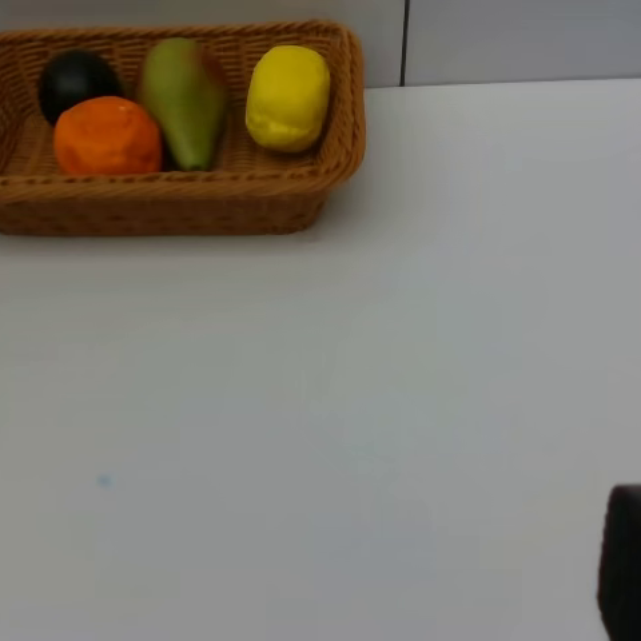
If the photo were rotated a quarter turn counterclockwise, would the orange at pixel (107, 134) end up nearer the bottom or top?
bottom
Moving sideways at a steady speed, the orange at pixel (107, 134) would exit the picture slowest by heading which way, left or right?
right
